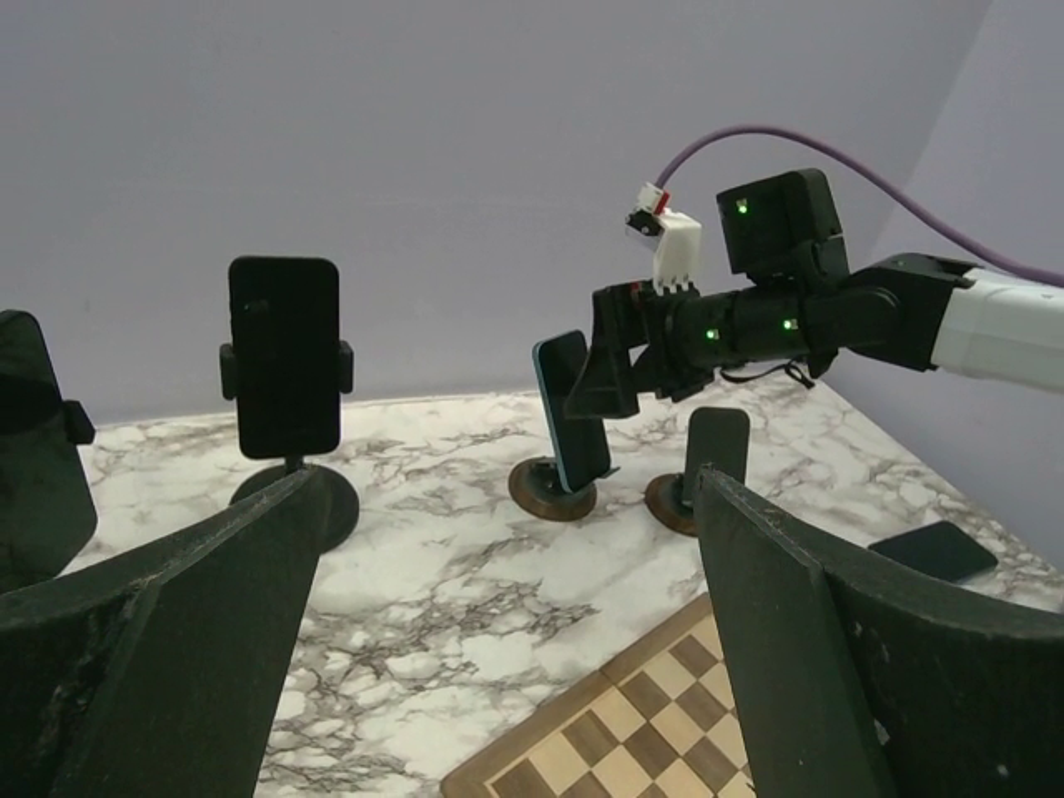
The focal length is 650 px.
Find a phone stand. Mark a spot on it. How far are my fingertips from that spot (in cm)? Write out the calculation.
Where the fingertips would meet: at (508, 489), depth ~ 14.9 cm
Phone stand: at (534, 482), depth ~ 67.1 cm
Ahead = object depth - fingertip depth = 67.1 - 14.9 = 52.2 cm
Right of the fingertips ~ 0.4 cm
Down from the fingertips ~ 5.9 cm
Straight-line distance = sqrt(ahead**2 + right**2 + down**2) = sqrt(52.2**2 + 0.4**2 + 5.9**2) = 52.5 cm
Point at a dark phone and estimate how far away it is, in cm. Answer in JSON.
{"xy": [936, 549], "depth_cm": 70.5}
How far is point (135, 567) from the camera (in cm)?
9.0
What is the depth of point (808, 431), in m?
0.880
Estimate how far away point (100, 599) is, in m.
0.077
